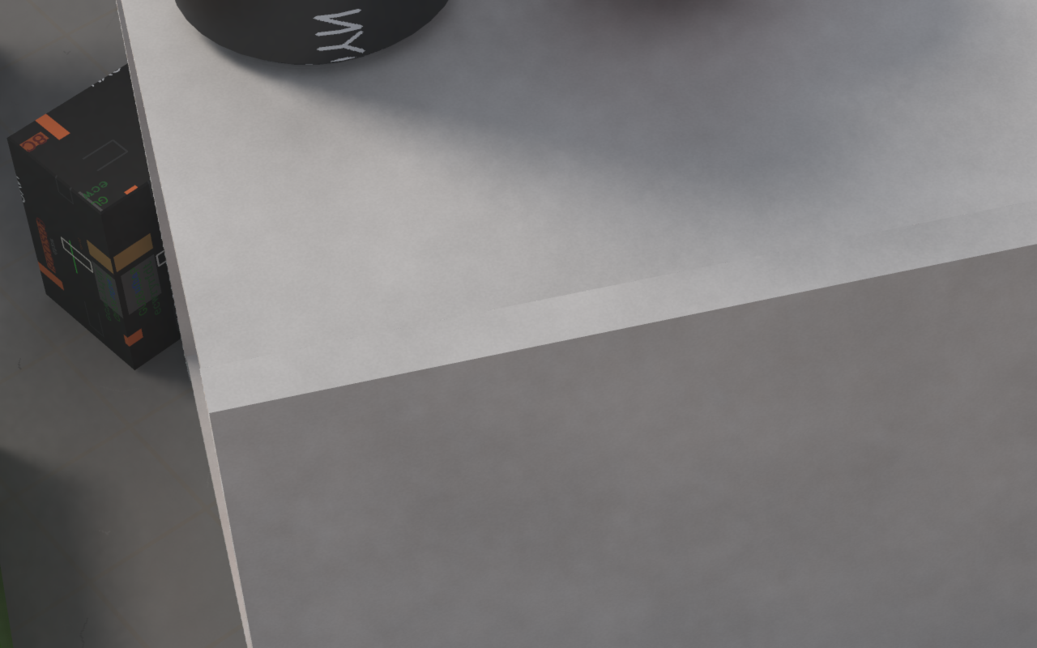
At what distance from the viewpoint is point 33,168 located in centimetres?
96.6

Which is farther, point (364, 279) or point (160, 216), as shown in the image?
point (160, 216)

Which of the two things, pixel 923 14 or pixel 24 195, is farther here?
pixel 24 195

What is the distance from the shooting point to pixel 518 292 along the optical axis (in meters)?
0.650

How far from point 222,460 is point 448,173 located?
4.15 inches

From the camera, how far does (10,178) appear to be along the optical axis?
3.565 feet

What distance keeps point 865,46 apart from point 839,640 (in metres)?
0.195

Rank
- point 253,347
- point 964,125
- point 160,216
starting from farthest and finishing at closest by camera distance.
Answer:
1. point 160,216
2. point 964,125
3. point 253,347

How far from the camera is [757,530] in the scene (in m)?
0.723

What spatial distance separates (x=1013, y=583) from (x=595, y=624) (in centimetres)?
14.2

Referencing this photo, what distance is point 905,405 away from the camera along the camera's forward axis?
69.5cm

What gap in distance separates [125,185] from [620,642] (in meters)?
0.312

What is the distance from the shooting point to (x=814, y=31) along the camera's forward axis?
715mm

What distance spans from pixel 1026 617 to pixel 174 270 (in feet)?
1.181

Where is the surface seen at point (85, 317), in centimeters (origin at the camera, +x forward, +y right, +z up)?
(101.8, -18.1, 0.3)

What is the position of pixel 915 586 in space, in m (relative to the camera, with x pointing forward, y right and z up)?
(0.767, 0.125, -0.083)

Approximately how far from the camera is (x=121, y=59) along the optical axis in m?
1.137

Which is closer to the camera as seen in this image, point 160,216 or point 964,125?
point 964,125

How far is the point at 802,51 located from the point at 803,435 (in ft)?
0.368

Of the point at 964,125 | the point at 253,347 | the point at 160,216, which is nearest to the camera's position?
the point at 253,347

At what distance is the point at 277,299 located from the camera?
650mm

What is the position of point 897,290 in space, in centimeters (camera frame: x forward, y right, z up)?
(65.6, 10.2, 0.9)

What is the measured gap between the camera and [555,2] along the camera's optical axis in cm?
72.6
